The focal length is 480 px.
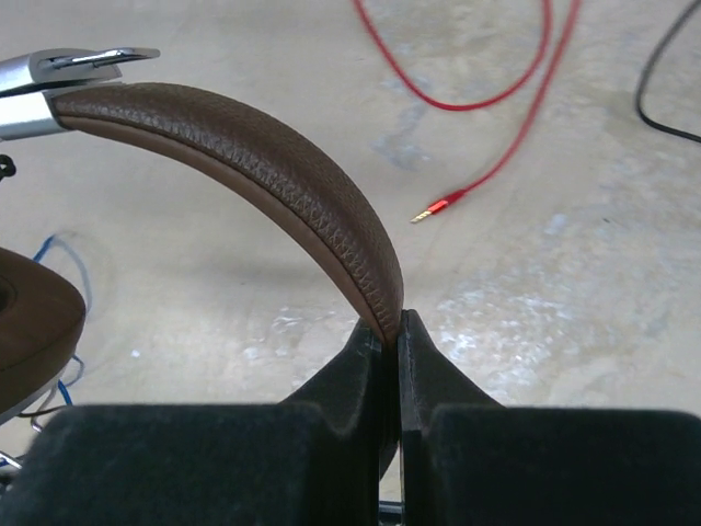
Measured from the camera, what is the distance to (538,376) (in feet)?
1.021

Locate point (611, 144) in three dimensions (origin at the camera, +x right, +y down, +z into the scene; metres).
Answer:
(0.164, -0.075, 0.285)

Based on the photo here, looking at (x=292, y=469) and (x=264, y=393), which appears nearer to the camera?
(x=292, y=469)

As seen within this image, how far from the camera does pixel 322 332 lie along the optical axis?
32.5 cm

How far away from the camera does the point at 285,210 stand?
0.351ft

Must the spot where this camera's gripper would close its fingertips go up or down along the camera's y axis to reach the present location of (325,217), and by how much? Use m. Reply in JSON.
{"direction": "up", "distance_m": 0.028}

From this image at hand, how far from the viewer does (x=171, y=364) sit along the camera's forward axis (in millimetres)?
342

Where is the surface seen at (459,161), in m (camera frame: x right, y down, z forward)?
(0.069, -0.064, 0.298)

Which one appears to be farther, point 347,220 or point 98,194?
point 98,194

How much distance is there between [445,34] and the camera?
0.289m

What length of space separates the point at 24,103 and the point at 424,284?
9.50 inches

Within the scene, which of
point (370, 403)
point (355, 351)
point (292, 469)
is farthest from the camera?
point (355, 351)

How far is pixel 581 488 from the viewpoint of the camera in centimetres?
2.9

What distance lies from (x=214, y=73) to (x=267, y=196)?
23.9 centimetres

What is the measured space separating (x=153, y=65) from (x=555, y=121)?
256mm

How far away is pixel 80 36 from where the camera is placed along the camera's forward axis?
0.317 m

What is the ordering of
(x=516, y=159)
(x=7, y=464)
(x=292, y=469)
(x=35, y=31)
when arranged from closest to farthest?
(x=292, y=469) < (x=516, y=159) < (x=35, y=31) < (x=7, y=464)

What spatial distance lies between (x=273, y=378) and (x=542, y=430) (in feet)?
1.041

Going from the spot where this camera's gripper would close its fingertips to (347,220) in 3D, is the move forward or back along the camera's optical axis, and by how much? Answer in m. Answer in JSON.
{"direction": "back", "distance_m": 0.039}

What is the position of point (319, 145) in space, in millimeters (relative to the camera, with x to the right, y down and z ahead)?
(-19, -75, 308)

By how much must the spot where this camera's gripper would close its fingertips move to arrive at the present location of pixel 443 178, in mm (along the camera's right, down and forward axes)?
(47, -72, 152)

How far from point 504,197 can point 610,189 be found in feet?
0.222

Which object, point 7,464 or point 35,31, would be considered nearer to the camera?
point 35,31

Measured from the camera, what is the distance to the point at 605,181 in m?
0.288

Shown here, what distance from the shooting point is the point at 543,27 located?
0.281m

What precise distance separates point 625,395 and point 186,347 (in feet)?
0.996

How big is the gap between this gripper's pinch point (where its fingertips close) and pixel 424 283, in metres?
0.167
